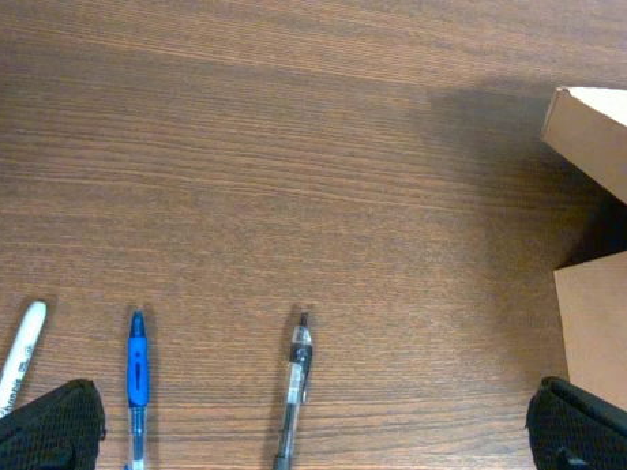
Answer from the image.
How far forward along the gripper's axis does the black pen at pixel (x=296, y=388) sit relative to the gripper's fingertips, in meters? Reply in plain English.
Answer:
Ignoring sideways offset, the black pen at pixel (x=296, y=388) is ahead of the fingertips along the gripper's pointing direction by 0.140m.
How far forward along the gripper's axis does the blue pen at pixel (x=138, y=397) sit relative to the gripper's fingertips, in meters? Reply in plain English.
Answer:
Ignoring sideways offset, the blue pen at pixel (x=138, y=397) is ahead of the fingertips along the gripper's pointing direction by 0.123m.
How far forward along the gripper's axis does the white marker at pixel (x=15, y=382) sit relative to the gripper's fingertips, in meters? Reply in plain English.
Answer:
Ignoring sideways offset, the white marker at pixel (x=15, y=382) is ahead of the fingertips along the gripper's pointing direction by 0.122m.
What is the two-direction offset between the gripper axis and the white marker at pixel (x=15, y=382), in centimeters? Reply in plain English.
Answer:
Aligning the claw with the white marker at pixel (x=15, y=382) in the tool frame takes 17.7cm left and 11.0cm down.
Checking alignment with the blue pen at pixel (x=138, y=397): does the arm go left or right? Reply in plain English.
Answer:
In the photo, the blue pen at pixel (x=138, y=397) is found to the left of the gripper.
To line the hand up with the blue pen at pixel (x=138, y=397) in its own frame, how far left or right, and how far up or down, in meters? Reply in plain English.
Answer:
The in-plane displacement from the gripper axis to the blue pen at pixel (x=138, y=397) amounts to 0.108m left and 0.122m down.
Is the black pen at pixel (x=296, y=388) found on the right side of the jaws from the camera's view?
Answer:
no
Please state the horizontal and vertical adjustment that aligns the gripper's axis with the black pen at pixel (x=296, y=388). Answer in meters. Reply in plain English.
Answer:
Aligning the claw with the black pen at pixel (x=296, y=388) in the gripper's own frame takes 0.016m left and 0.132m down.
